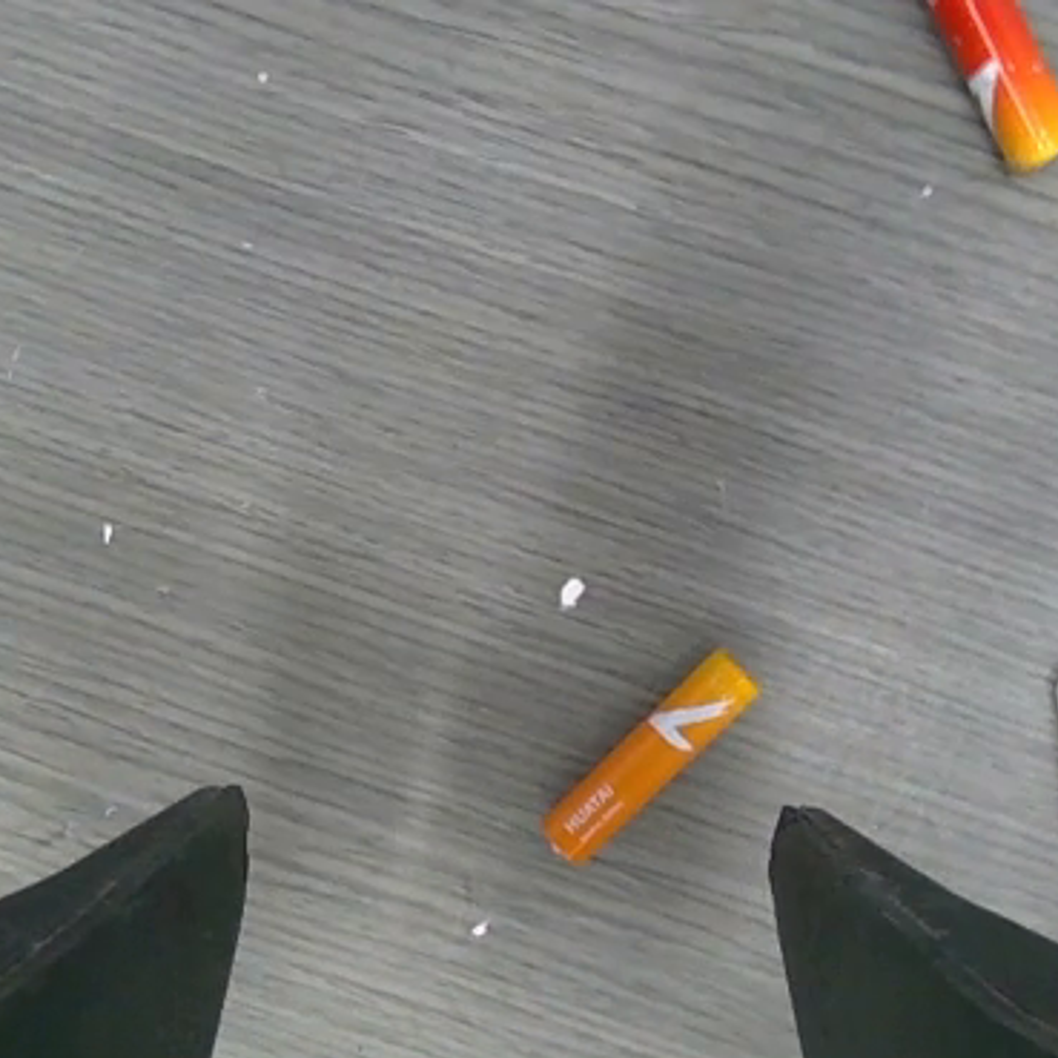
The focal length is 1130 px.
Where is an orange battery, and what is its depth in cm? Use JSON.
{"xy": [709, 701], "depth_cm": 18.0}
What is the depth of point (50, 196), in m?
0.183
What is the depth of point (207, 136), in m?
0.179
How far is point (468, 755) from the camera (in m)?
0.194
